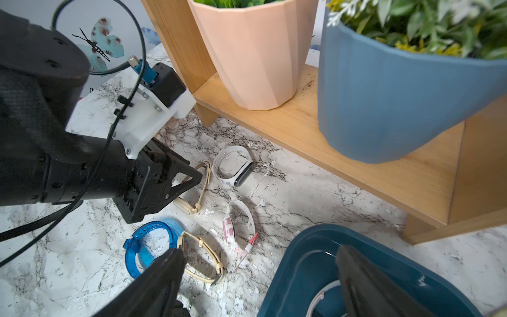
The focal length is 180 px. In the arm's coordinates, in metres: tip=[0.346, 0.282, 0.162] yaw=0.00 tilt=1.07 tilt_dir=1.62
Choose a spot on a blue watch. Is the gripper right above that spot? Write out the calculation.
Blue watch: at (132, 245)
Spot straight below the gripper: (267, 275)
Gap right in the image ~ -0.180 m
Gap up in the image ~ 0.031 m
Image right, in the arm's axes = (cos(yaw), sin(yaw)) = (cos(0.00), sin(0.00)) = (1.000, 0.000)
Image up, in the arm's axes = (-sin(yaw), cos(yaw)) = (0.000, 1.000)
Move = gap right * image right + gap up * image up = -0.180 * (1.000, 0.000) + 0.031 * (0.000, 1.000) = (-0.180, 0.031) m
New position = tip + move = (0.346, 0.282) + (-0.180, 0.031) = (0.166, 0.313) m
Length of the move = sqrt((-0.180)**2 + 0.031**2) = 0.183 m
Lined up (within 0.02 m)? 0.183 >= 0.02, so no
